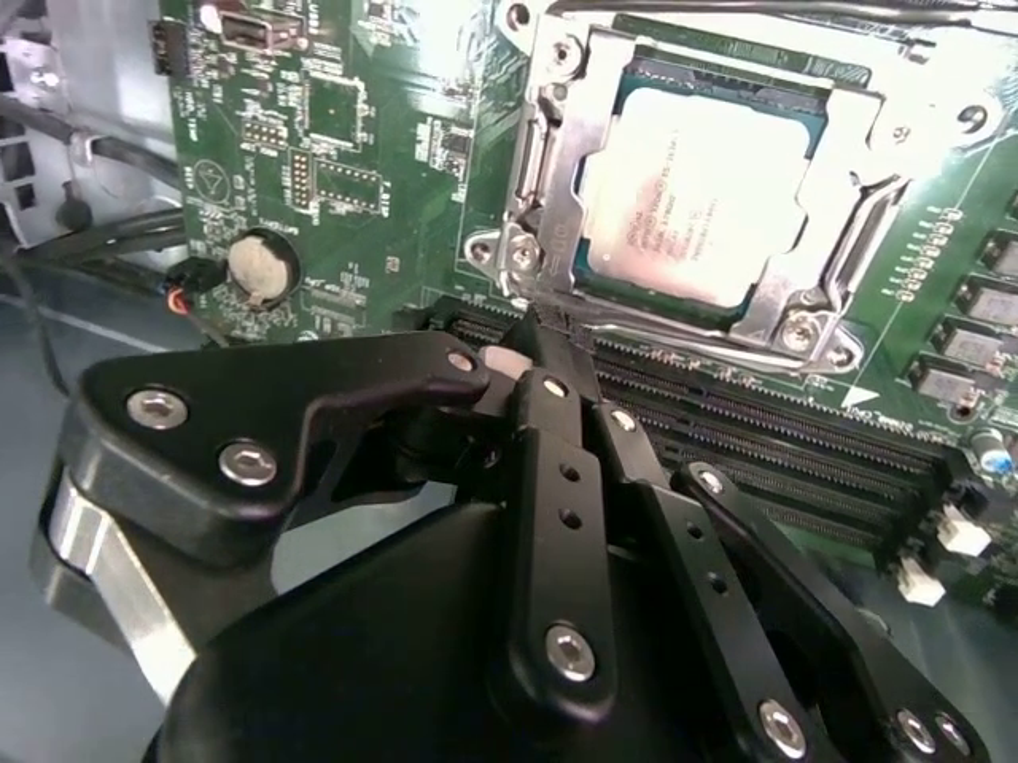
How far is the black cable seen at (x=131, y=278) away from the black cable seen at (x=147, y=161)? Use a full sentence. The 3D distance between the black cable seen at (x=131, y=278) and the black cable seen at (x=147, y=161) comes to 0.050 m.
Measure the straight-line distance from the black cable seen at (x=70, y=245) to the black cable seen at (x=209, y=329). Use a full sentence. The direct distance between the black cable seen at (x=70, y=245) and the black cable seen at (x=209, y=329) works out to 0.060 m.
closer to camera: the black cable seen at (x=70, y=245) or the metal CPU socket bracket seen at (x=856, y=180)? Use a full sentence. When the black cable seen at (x=70, y=245) and the metal CPU socket bracket seen at (x=856, y=180) are compared by distance to the camera, the closer is the metal CPU socket bracket.
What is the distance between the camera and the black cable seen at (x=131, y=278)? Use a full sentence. Measured from the camera, the black cable seen at (x=131, y=278) is 0.233 m away.
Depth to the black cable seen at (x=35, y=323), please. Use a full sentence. The camera is separated from the black cable seen at (x=35, y=323) by 0.202 m.
